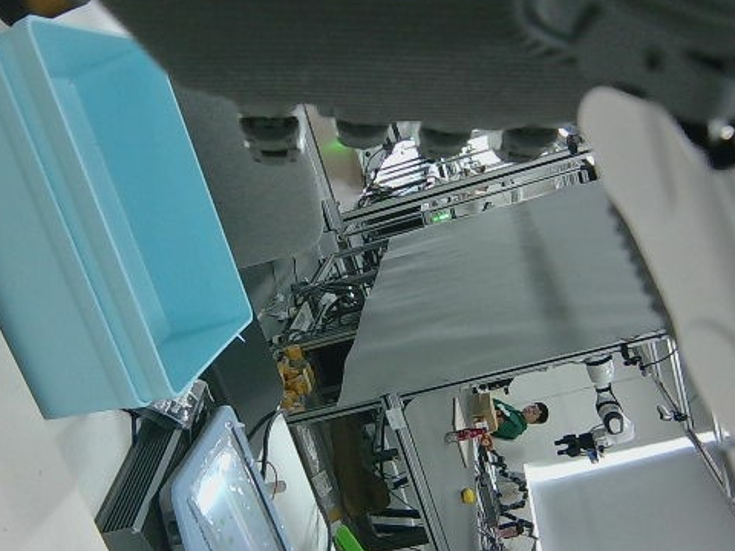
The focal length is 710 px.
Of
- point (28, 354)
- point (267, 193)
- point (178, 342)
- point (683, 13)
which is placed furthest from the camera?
point (267, 193)

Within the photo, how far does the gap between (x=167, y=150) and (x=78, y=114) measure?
95mm

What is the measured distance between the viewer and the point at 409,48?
8.4 cm

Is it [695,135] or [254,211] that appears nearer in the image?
[695,135]

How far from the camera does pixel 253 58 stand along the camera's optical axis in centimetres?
8.8

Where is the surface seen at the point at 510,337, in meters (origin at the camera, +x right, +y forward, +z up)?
(0.525, 2.588, -0.228)

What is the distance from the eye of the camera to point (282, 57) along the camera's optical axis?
88 mm

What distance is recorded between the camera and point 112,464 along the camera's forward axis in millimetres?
809

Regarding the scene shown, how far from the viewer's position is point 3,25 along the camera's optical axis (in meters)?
0.837

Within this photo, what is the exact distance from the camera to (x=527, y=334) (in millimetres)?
2560

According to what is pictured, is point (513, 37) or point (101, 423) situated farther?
point (101, 423)

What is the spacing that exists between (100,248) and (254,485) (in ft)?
1.599

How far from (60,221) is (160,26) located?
52.1 centimetres

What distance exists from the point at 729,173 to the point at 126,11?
0.249ft

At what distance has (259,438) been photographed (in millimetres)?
1137

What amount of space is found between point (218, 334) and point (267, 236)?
32.13 inches

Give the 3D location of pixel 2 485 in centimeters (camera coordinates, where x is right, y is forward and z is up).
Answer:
(-28.0, 54.1, -16.2)

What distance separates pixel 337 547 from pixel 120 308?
0.931 meters

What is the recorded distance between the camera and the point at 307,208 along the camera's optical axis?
5.006 ft

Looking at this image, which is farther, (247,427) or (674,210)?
(247,427)

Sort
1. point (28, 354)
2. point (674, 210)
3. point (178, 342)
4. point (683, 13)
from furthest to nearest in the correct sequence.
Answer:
point (178, 342), point (28, 354), point (674, 210), point (683, 13)

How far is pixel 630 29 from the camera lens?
7.5 centimetres

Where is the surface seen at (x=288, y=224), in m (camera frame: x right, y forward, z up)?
(-0.171, 1.539, 0.111)
